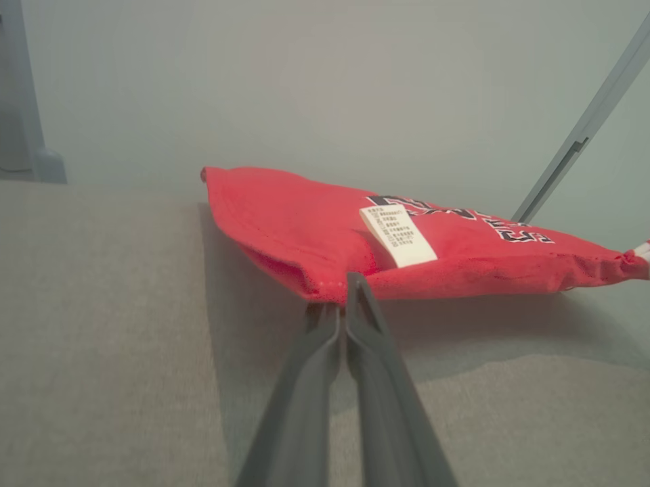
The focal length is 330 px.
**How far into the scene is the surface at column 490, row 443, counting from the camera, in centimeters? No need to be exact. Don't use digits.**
twenty centimetres

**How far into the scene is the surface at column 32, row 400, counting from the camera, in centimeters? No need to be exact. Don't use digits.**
sixteen centimetres

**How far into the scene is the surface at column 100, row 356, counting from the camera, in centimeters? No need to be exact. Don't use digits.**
eighteen centimetres

